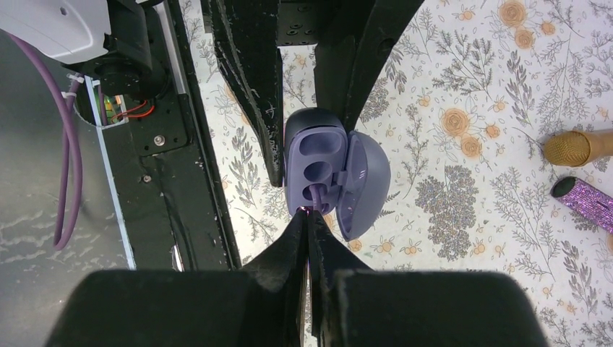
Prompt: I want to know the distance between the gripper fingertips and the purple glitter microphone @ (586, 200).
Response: It's 43.9 centimeters.

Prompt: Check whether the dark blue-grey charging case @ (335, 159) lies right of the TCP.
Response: Yes.

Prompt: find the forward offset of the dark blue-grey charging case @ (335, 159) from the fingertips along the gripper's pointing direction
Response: About 1.6 centimeters, forward only.

